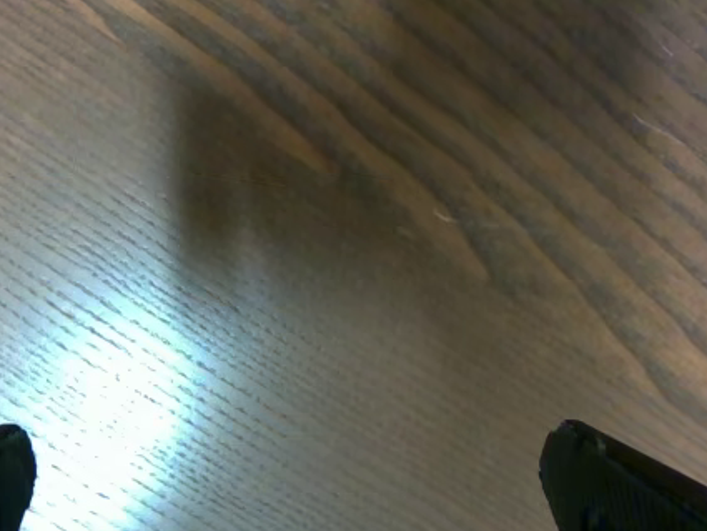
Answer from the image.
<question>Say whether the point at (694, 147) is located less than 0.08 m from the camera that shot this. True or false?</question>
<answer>False.</answer>
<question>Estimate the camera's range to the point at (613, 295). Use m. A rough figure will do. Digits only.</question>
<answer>0.19</answer>
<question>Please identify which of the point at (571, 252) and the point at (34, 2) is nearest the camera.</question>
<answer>point at (34, 2)</answer>
